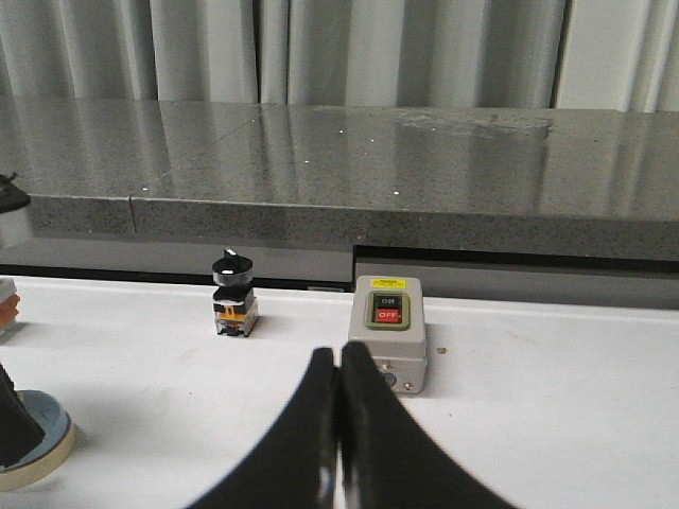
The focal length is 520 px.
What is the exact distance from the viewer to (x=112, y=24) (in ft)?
3.559

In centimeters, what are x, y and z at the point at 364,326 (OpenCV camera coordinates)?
(2.2, 6.4, 39.5)

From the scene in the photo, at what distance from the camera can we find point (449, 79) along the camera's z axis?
1058 mm

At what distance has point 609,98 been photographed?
1.001 meters

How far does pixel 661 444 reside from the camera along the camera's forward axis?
0.353 meters

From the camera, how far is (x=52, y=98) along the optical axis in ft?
3.439

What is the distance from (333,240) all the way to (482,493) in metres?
0.449

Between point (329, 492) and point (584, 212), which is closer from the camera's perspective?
point (329, 492)

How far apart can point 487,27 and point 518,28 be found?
0.186ft

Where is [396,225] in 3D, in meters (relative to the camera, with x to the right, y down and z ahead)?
(0.057, -0.016, 0.497)

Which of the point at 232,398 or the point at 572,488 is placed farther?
the point at 232,398

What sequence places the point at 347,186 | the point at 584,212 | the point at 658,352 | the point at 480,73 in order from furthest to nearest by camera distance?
the point at 480,73 → the point at 347,186 → the point at 584,212 → the point at 658,352

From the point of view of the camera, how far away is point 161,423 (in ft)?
1.216

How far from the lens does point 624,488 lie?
12.64 inches

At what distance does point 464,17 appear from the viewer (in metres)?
1.003

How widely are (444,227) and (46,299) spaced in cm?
39.9

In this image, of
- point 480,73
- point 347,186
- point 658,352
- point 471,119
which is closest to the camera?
point 658,352

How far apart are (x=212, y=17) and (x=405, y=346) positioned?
0.895 m

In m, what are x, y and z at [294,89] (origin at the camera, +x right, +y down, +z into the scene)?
(-0.086, -0.315, 1.080)

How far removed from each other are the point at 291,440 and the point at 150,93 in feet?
3.897

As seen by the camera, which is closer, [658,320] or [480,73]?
[658,320]

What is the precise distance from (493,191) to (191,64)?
2.646 ft

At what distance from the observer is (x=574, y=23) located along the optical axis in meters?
0.953
